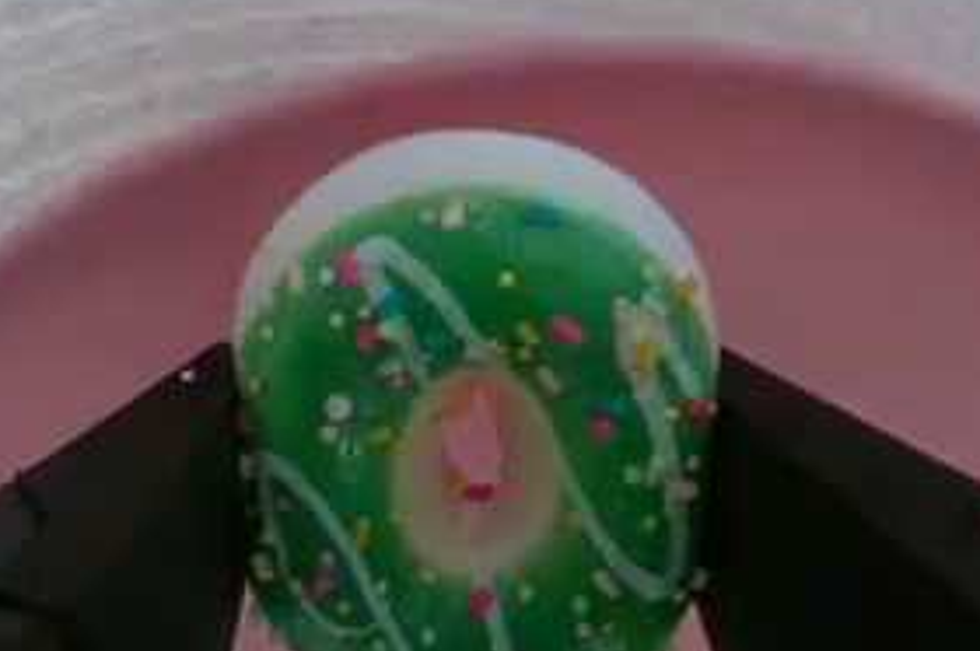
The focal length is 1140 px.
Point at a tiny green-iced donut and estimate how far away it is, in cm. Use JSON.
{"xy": [470, 323], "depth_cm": 8.7}
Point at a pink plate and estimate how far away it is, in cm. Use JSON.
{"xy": [960, 281], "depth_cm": 12.1}
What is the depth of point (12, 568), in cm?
6.3
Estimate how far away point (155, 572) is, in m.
0.071
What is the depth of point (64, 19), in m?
0.131
